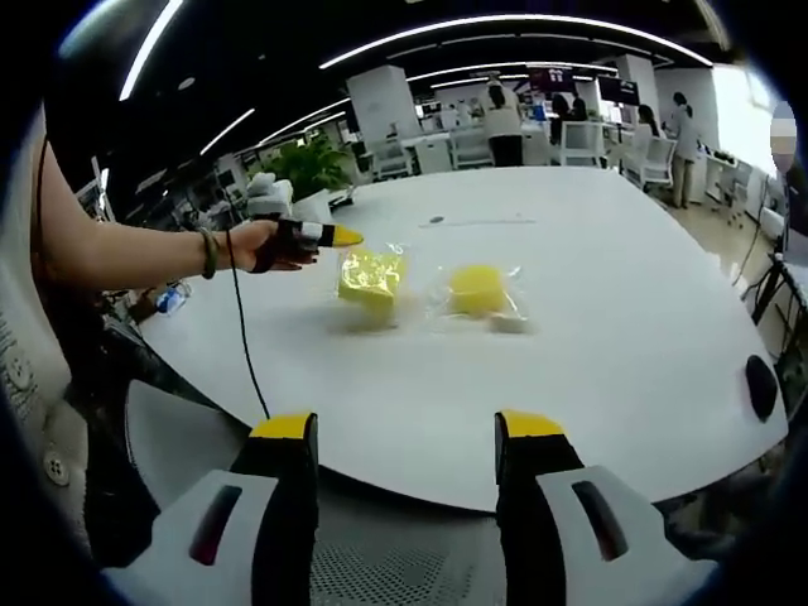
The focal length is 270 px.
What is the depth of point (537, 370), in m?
0.270
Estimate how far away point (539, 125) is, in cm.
261.1
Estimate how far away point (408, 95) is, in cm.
405.3
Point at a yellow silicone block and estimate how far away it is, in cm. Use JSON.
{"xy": [475, 284], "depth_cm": 36.1}
